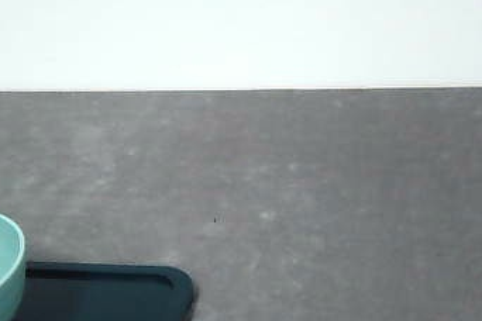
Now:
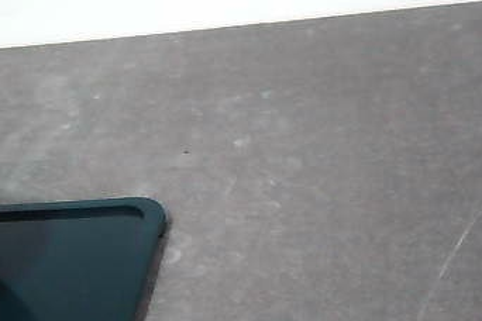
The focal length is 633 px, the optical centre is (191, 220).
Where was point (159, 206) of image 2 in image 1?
[188, 277]
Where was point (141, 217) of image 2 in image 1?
[170, 287]
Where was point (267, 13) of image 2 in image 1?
[297, 80]
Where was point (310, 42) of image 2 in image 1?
[337, 115]
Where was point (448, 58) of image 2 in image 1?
[469, 145]
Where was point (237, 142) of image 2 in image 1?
[263, 215]
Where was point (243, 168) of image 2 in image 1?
[268, 243]
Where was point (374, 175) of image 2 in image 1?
[392, 263]
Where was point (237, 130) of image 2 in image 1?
[264, 202]
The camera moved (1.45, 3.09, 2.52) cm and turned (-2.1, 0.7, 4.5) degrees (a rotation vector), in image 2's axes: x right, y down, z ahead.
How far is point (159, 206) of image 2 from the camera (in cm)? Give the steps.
Match in image 1: (188, 277)
Lens distortion: small
Corrected for the turn = (188, 277) rotated by (2.1, -0.7, -4.5) degrees = (184, 254)
Shift in y = 254 − 206 = 48 px
Pixels from centre = 254 − 220 = 34 px
Depth = (focal length × move down − pixels from centre × move ahead) / shift = (633 × 3.09 − 34 × 2.52) / 48 = (1955.97 − 85.68) / 48 = 1870.29 / 48 = 39.0 cm
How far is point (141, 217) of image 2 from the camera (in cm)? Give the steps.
Match in image 1: (170, 287)
Lens distortion: small
Corrected for the turn = (170, 287) rotated by (2.1, -0.7, -4.5) degrees = (167, 265)
Shift in y = 265 − 217 = 48 px
Pixels from centre = 265 − 220 = 45 px
Depth = (focal length × move down − pixels from centre × move ahead) / shift = (633 × 3.09 − 45 × 2.52) / 48 = (1955.97 − 113.4) / 48 = 1842.57 / 48 = 38.4 cm
